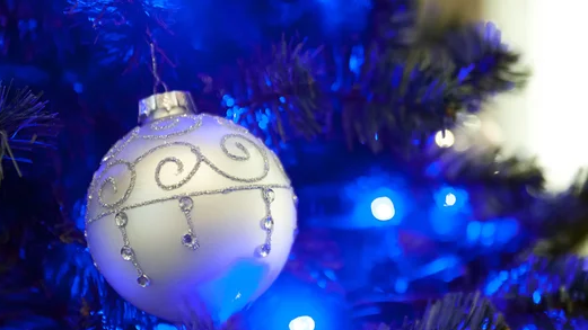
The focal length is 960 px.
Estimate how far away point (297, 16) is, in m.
0.492
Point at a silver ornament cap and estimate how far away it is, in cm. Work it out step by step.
Location: (165, 106)
Opposite edges: (139, 112), (192, 100)
Size in pixels = √((192 - 139)² + (112 - 100)²) = 54 px
True size ≈ 2.2 cm
Distance from the camera = focal length × true size / size in pixels = 960 × 2.2 / 54 = 39.1 cm
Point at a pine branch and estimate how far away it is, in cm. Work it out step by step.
Location: (426, 85)
Opposite edges: (342, 118), (514, 53)
Size in pixels = √((514 - 342)² + (118 - 53)²) = 184 px
True size ≈ 8.6 cm
Distance from the camera = focal length × true size / size in pixels = 960 × 8.6 / 184 = 44.9 cm
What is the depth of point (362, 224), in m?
0.516
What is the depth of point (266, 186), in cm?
37.1
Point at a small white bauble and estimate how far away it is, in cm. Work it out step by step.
Location: (190, 213)
Opposite edges: (154, 96), (221, 319)
Size in pixels = √((221 - 154)² + (319 - 96)²) = 233 px
True size ≈ 8.9 cm
Distance from the camera = focal length × true size / size in pixels = 960 × 8.9 / 233 = 36.7 cm
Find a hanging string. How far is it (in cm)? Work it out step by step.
Location: (156, 71)
Opposite edges: (151, 41), (157, 92)
Size in pixels = √((157 - 151)² + (92 - 41)²) = 51 px
True size ≈ 2.2 cm
Distance from the camera = focal length × true size / size in pixels = 960 × 2.2 / 51 = 41.4 cm
